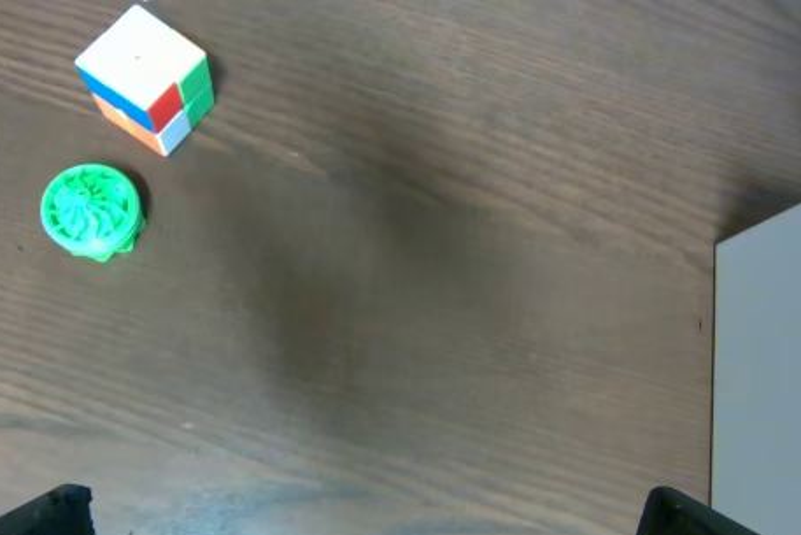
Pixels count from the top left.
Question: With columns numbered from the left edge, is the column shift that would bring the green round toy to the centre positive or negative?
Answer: positive

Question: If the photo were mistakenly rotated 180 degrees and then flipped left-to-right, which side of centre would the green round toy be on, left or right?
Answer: left

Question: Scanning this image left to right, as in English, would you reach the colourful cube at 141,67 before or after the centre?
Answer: before

